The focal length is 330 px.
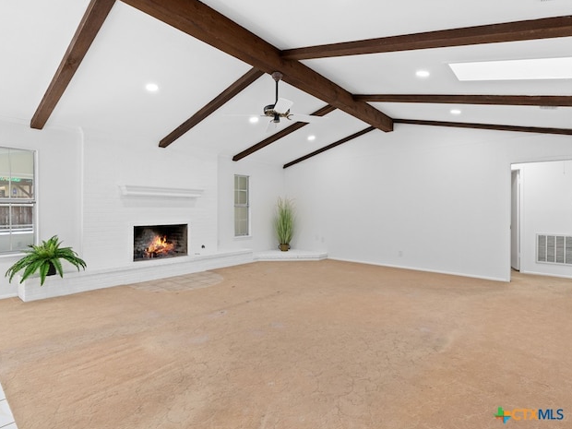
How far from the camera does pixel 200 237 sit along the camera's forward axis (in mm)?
6973

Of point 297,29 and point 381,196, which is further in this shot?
point 381,196

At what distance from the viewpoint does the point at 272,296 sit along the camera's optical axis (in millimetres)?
4734

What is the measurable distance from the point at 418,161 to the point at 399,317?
401 centimetres

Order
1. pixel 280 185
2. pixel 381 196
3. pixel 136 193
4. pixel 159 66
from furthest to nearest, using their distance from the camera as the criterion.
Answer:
pixel 280 185, pixel 381 196, pixel 136 193, pixel 159 66

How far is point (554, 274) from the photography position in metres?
6.21

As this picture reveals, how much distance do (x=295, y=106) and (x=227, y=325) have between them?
381cm

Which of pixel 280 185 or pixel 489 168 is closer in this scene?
pixel 489 168

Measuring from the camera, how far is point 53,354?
112 inches

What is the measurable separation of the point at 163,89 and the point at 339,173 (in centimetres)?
474

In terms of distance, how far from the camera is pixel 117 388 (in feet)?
7.59

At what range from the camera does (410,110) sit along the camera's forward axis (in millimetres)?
5906

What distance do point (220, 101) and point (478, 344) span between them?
14.1 ft

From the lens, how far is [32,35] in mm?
3089

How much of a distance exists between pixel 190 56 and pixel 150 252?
4.04m

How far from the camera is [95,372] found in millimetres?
2546

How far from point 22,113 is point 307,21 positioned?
4165 millimetres

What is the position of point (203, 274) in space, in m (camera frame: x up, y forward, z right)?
(-1.15, 6.30, -1.58)

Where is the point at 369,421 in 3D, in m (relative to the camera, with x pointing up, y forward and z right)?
(-1.23, 1.98, 0.50)

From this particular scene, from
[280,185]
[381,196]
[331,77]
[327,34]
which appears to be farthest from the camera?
[280,185]

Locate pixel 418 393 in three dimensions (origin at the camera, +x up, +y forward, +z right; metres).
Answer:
(-1.22, 2.27, 0.90)

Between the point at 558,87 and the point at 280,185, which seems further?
the point at 280,185

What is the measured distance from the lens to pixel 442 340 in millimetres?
3170
